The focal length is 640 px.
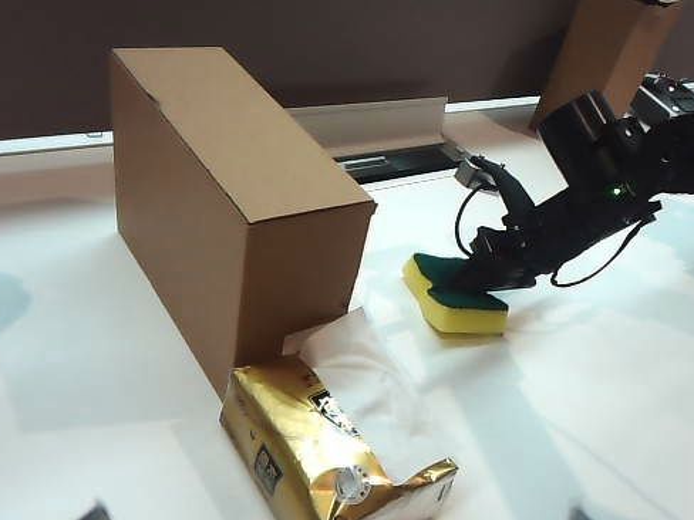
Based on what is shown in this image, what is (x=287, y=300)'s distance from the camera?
43.3 centimetres

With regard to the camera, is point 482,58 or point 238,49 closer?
point 238,49

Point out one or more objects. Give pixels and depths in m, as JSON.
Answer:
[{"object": "white tabletop", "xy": [670, 399], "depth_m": 0.588}, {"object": "crumpled gold-and-silver tissue pack", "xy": [329, 476], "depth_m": 0.381}, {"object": "sponge", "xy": [452, 296], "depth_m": 0.600}, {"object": "long brown cardboard box", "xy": [222, 209], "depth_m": 0.401}]

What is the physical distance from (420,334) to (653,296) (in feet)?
1.061

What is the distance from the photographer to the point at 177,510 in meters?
0.411

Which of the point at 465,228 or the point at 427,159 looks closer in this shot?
the point at 465,228

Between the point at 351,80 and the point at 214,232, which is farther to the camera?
the point at 351,80

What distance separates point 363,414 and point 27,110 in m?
0.464

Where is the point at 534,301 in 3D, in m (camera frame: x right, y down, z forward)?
(0.198, 0.044, 0.669)

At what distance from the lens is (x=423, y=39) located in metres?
0.881

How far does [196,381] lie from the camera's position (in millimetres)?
495

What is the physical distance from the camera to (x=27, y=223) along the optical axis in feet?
1.969

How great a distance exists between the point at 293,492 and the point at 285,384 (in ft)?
0.228

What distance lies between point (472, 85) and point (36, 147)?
62.1cm

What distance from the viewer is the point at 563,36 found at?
3.442 feet

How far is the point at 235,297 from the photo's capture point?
414 millimetres

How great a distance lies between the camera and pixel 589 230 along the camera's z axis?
0.533 m

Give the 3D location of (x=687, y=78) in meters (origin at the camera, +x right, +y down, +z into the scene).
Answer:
(0.783, -0.418, 1.444)
